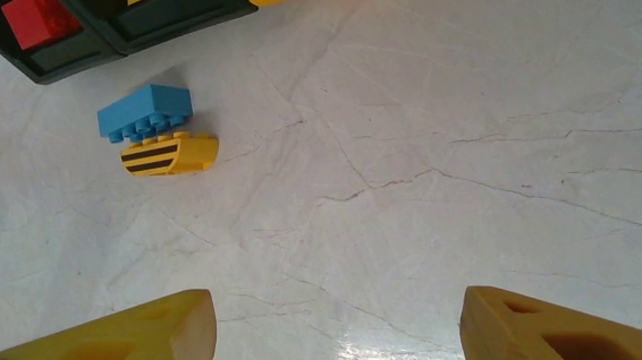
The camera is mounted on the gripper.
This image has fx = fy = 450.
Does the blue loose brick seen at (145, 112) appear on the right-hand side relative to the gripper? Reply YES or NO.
NO
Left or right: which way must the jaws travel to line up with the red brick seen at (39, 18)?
left
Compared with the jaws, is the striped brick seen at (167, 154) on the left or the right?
left
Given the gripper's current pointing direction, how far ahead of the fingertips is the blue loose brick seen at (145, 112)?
0.198 m
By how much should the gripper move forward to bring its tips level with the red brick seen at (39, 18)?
0.244 m
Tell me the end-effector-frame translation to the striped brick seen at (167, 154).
left 0.102 m, down 0.054 m and forward 0.176 m
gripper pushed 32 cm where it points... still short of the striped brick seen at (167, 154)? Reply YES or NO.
NO
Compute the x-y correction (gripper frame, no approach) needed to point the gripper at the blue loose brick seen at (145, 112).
left 0.121 m and down 0.035 m
